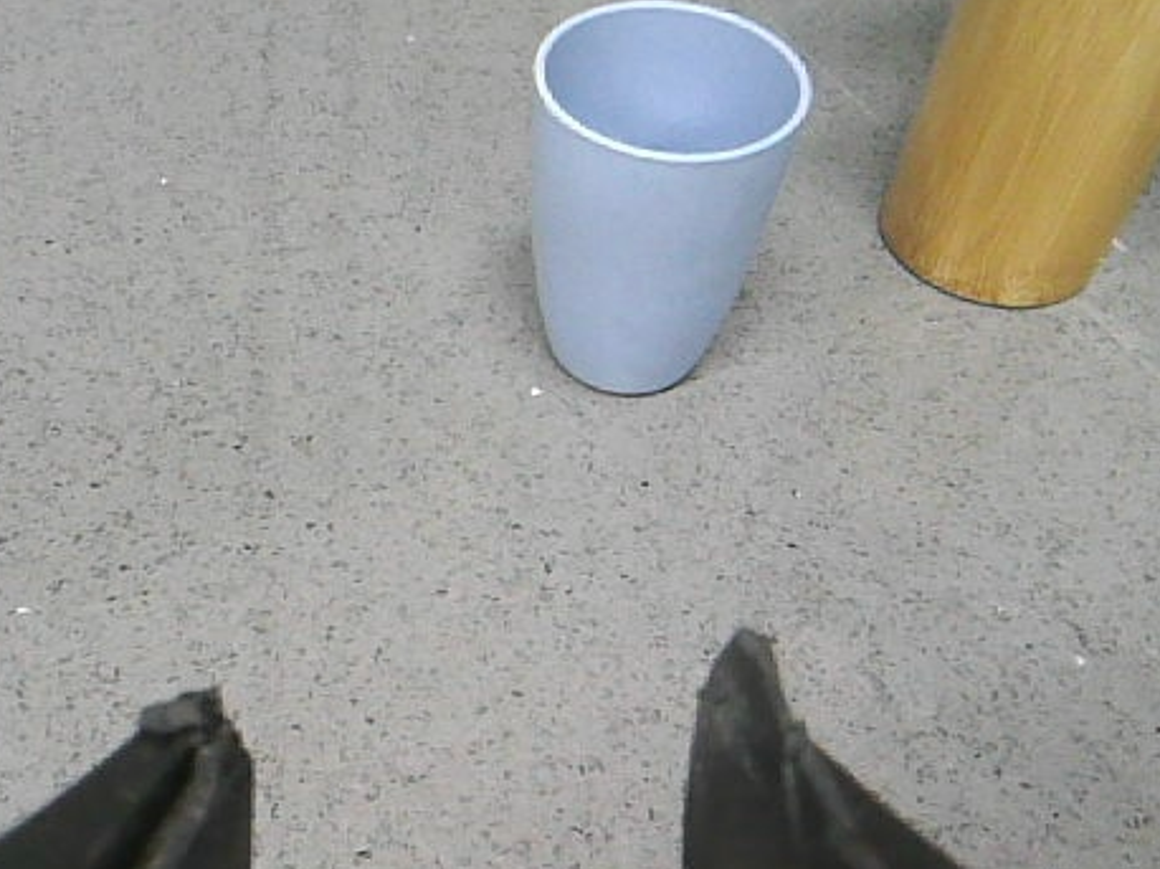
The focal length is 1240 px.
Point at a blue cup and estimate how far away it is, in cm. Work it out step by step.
Pixel: (674, 105)
Endpoints: (666, 387), (674, 5)
Size in pixels = √((674 - 666)² + (387 - 5)²) = 382 px
Real size ≈ 11.7 cm
Depth = focal length × real size / size in pixels = 1240 × 11.7 / 382 = 38.0 cm
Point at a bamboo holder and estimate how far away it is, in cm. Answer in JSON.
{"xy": [1075, 59], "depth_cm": 38.3}
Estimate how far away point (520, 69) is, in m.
0.540
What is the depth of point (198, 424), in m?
0.404
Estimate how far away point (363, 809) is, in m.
0.323
